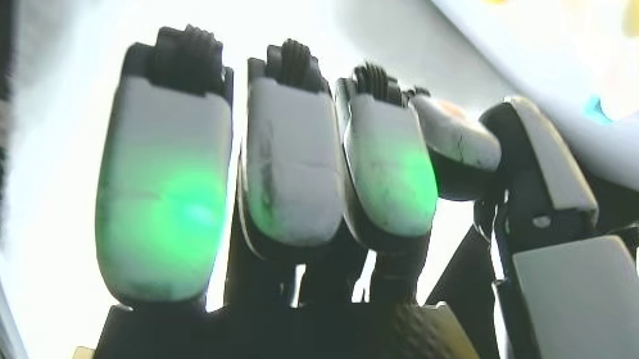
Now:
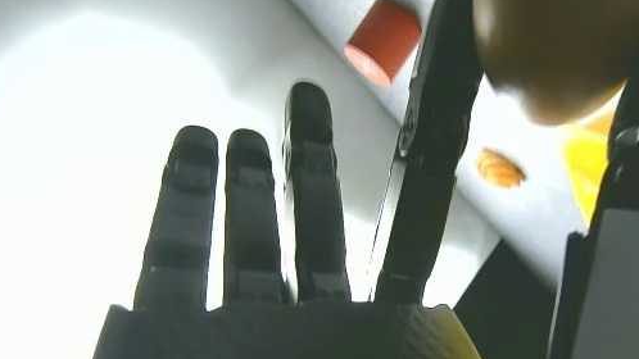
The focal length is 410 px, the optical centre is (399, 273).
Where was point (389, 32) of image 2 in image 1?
out of view
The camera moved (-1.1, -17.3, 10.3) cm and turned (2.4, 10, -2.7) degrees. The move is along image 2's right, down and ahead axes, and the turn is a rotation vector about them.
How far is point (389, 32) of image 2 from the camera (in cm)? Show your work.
Same point in image 1: out of view, so can't triangulate
Estimated depth ≈ 20.3 cm
